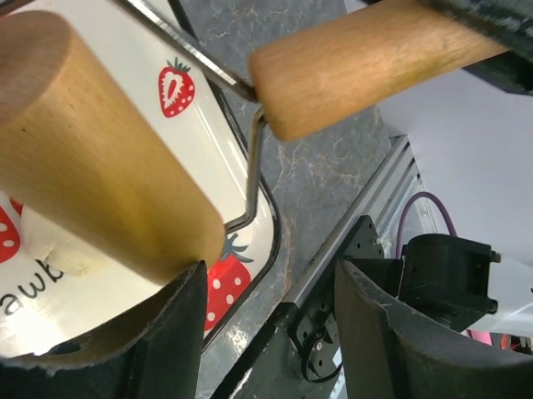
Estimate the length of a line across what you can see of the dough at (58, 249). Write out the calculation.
Real size ≈ 4.8 cm
Endpoints: (20, 226), (96, 272)
Size in pixels = √((96 - 20)² + (272 - 226)²) = 89 px
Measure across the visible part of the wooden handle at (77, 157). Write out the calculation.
Real size ≈ 3.8 cm
Endpoints: (43, 214), (120, 89)
Size in pixels = √((120 - 43)² + (214 - 89)²) = 147 px
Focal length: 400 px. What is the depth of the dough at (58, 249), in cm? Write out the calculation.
Depth = focal length · real size / size in pixels = 400 · 4.8 / 89 = 21.6 cm
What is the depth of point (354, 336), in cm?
10.8
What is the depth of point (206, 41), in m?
0.32
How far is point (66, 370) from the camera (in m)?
0.05
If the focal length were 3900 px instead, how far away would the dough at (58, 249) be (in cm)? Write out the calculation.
Depth = focal length · real size / size in pixels = 3900 · 4.8 / 89 = 210.3 cm
